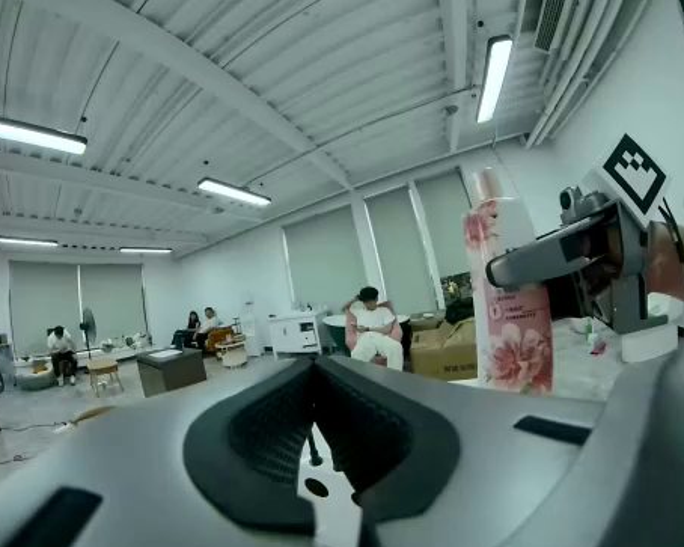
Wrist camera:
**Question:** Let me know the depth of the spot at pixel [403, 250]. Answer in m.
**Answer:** roughly 3.680m

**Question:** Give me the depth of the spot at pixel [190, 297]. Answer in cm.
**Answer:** roughly 524.8cm

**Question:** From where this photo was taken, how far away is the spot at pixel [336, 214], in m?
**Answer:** roughly 4.037m

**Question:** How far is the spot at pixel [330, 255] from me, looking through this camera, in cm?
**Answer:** roughly 407.9cm

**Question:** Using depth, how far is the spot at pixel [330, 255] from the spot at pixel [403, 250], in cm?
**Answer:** roughly 126.1cm

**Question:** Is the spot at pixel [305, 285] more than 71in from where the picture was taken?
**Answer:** yes

